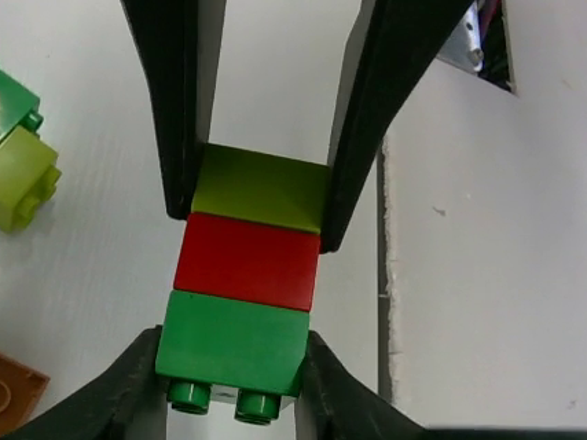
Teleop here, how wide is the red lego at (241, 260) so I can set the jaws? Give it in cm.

Best guess: 1.9 cm.

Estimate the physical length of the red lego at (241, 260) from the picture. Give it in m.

My estimate is 0.031 m.

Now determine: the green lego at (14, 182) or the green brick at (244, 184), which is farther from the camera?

The green lego.

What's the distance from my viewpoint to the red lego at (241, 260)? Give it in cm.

It's 12.5 cm away.

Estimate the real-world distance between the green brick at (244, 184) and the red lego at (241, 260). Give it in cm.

1.9 cm or so.

